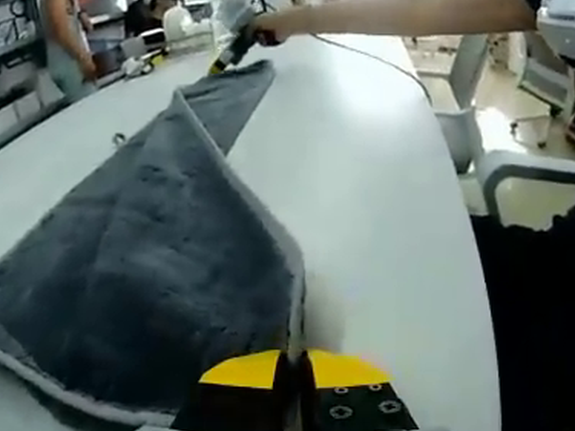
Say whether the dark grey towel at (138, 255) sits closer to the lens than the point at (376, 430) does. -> no
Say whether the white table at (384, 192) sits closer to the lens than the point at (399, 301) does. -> no
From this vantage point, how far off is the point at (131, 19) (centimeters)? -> about 223.9 cm
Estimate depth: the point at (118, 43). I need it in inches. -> about 113.9 in
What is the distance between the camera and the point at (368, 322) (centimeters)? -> about 14.1 cm
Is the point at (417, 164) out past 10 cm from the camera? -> yes
